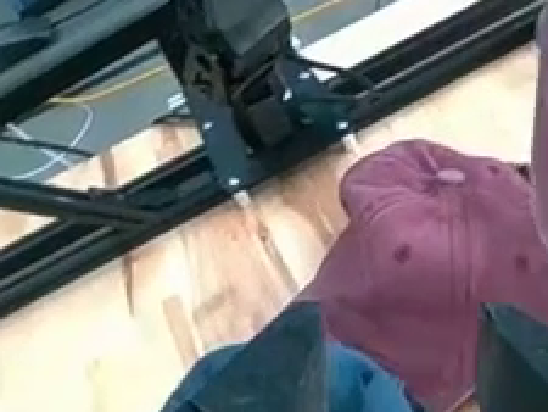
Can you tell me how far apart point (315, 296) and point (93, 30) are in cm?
59.5

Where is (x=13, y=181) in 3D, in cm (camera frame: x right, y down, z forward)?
(-21.4, -2.0, 66.9)

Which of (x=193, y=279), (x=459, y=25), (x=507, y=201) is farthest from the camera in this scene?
(x=459, y=25)

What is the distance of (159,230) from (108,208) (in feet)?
0.168

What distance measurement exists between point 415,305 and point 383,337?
27mm

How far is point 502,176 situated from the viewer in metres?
0.489

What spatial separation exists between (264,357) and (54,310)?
64.6cm

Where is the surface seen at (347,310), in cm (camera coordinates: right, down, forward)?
(4.4, 6.2, 46.8)

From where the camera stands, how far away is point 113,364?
0.621 meters

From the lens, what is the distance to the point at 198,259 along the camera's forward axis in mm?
676

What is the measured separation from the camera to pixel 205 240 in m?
0.692

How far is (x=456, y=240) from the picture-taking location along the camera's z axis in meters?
0.442

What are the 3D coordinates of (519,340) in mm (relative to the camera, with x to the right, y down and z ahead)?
(28, 15, 88)

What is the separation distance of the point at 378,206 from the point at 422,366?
98 mm

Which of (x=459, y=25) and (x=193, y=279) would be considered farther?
(x=459, y=25)

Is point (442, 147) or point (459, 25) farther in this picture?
point (459, 25)

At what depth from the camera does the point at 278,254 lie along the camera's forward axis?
63.8 cm

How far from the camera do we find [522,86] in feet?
2.210

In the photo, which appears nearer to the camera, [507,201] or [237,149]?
[507,201]

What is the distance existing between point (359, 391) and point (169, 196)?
35.4 cm

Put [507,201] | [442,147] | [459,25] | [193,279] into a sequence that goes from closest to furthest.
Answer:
[507,201] → [442,147] → [193,279] → [459,25]

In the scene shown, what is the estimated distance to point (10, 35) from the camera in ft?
3.222

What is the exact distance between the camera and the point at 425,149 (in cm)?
51.4
